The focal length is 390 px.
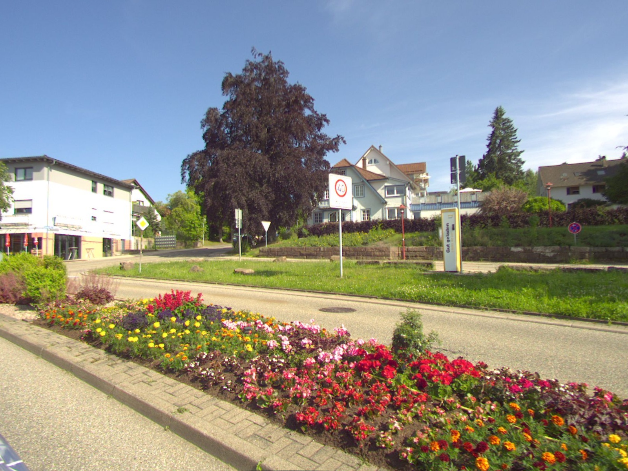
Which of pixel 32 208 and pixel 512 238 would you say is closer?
pixel 512 238

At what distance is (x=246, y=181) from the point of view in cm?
3041

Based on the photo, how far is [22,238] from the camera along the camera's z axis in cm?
3332

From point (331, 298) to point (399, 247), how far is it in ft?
60.9

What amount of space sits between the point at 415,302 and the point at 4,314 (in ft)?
27.9

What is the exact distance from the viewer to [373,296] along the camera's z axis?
32.9 feet

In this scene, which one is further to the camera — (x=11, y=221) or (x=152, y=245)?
(x=152, y=245)

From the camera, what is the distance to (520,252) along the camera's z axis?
78.3 ft

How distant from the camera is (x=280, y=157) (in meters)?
32.8

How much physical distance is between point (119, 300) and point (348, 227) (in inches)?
1346

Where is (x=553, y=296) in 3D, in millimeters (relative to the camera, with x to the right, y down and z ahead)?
(5037, 1257, 8541)

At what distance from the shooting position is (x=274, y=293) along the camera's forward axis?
11584 millimetres

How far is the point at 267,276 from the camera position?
14.0 meters

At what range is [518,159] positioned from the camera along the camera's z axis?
76068 mm

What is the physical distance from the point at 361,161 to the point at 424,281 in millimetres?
54098

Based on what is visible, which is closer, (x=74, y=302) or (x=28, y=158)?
(x=74, y=302)

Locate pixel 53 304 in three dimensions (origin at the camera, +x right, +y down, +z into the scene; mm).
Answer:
(-4827, 1247, 7027)

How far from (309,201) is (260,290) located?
2153 centimetres

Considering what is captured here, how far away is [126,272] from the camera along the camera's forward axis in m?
17.6

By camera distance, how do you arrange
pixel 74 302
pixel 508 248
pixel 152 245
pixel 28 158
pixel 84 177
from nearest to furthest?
1. pixel 74 302
2. pixel 508 248
3. pixel 28 158
4. pixel 84 177
5. pixel 152 245

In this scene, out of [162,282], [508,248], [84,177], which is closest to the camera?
[162,282]

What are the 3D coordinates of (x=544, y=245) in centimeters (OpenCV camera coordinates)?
(1359, 58, 2395)

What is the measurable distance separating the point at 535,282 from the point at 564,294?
47.1 inches
